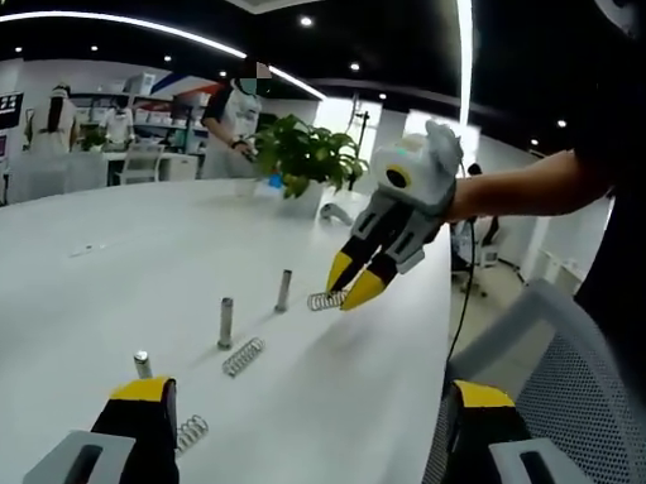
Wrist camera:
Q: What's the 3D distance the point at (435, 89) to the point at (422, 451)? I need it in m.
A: 5.316 m
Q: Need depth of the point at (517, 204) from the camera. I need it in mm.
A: 271 mm
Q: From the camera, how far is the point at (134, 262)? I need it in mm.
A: 361 mm
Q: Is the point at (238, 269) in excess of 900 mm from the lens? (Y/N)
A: N
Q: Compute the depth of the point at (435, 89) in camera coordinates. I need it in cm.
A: 405.4 cm
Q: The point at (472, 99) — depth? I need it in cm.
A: 368.2 cm
